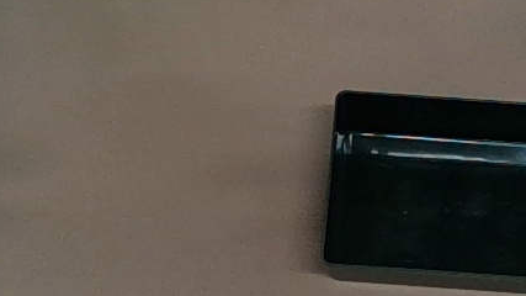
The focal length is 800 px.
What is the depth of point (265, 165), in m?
1.145
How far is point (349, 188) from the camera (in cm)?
112.3
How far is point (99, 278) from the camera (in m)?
1.089
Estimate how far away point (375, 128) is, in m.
1.155
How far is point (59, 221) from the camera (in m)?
1.118
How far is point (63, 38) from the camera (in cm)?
120.8
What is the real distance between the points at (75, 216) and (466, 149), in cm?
55.7
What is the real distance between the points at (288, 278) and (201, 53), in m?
0.376
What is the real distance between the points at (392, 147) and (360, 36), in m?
0.187
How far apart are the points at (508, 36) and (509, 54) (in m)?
0.033
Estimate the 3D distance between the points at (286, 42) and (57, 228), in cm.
42.9
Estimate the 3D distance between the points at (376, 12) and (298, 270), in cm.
41.9
